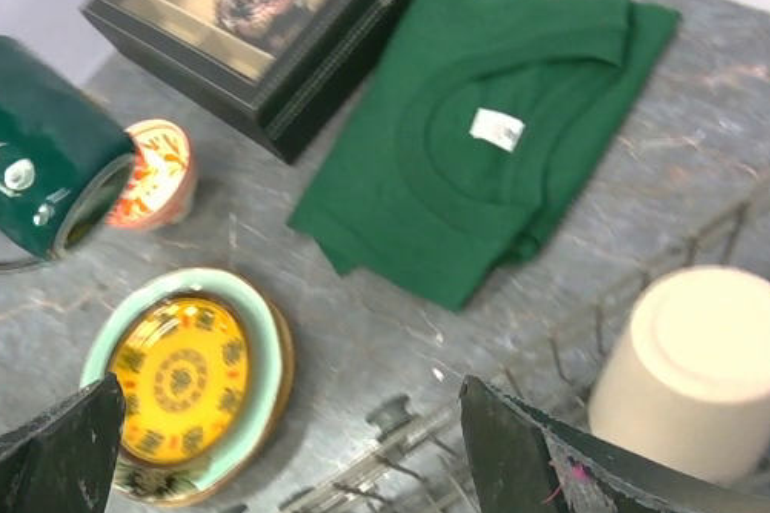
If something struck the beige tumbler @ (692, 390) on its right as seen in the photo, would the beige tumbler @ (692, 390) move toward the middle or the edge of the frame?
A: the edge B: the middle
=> B
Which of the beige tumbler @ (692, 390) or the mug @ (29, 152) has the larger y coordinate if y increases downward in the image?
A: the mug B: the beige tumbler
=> B
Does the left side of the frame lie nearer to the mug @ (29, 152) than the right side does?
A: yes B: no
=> A
